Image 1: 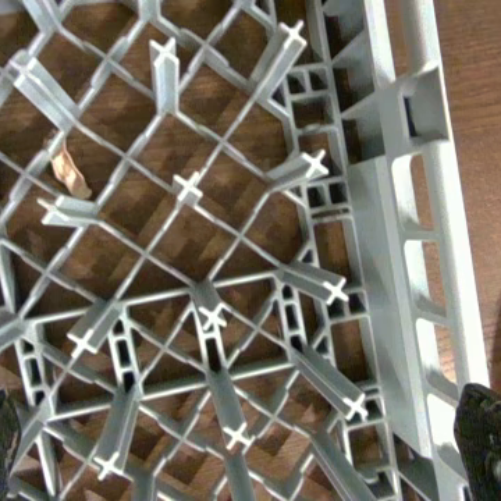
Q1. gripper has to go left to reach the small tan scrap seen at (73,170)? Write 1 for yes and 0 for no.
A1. 1

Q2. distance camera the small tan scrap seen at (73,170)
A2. The camera is separated from the small tan scrap seen at (73,170) by 257 millimeters.

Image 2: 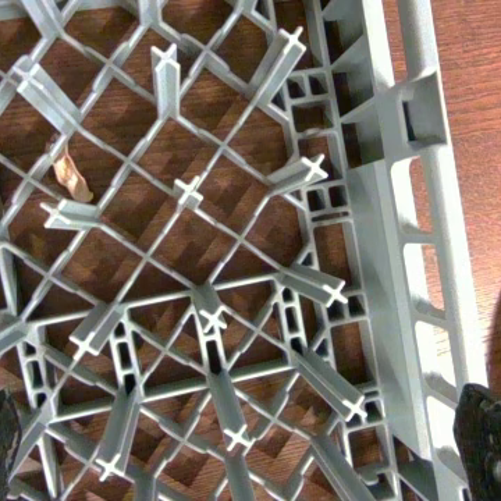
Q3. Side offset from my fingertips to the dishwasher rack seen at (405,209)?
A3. The horizontal offset in the image from the tool tip to the dishwasher rack seen at (405,209) is 83 millimeters right.

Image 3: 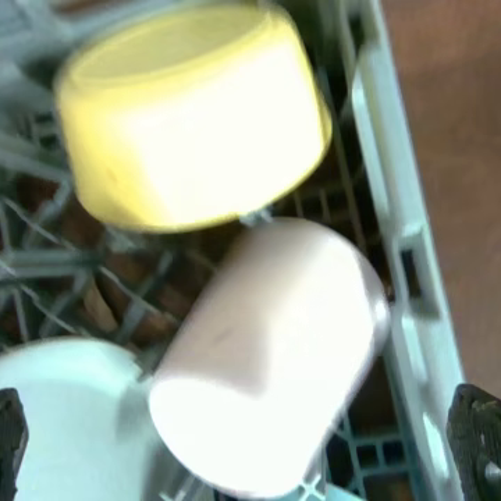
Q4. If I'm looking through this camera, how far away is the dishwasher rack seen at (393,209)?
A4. From where the picture was taken, the dishwasher rack seen at (393,209) is about 151 millimeters away.

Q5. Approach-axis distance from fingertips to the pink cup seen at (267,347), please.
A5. In the pointing direction, the distance still to close between the jaws and the pink cup seen at (267,347) is 43 millimeters.

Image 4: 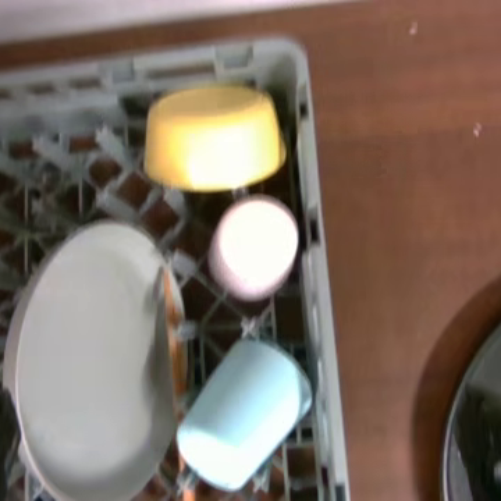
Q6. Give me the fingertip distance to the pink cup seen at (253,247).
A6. The pink cup seen at (253,247) sits 224 millimeters from the gripper's fingertips.

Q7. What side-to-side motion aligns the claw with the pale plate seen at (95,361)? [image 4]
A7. The left/right displacement of the pale plate seen at (95,361) relative to the tool tip is 100 millimeters left.

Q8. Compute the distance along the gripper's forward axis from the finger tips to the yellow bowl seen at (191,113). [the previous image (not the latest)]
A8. The remaining forward travel before the fingers are even with the yellow bowl seen at (191,113) is 79 millimeters.

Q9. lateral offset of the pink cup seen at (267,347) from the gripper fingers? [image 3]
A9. Relative to the jaws, the side-to-side position of the pink cup seen at (267,347) is 9 millimeters right.

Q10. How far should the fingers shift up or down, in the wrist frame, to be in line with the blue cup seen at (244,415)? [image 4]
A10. Measured in the wrist cam image, the blue cup seen at (244,415)'s vertical distance from the end effector's aim line is 158 millimeters down.

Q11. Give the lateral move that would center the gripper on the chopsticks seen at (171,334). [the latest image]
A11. In the left-right direction, the chopsticks seen at (171,334) are displaced from the claw by 54 millimeters left.

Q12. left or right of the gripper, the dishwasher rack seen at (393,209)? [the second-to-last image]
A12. The side of the gripper that the dishwasher rack seen at (393,209) is on is the right.

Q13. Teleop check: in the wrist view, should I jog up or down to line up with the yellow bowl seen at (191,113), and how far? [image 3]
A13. In tool coordinates, the vertical delta from the gripper's pointing axis to the yellow bowl seen at (191,113) is 48 millimeters up.

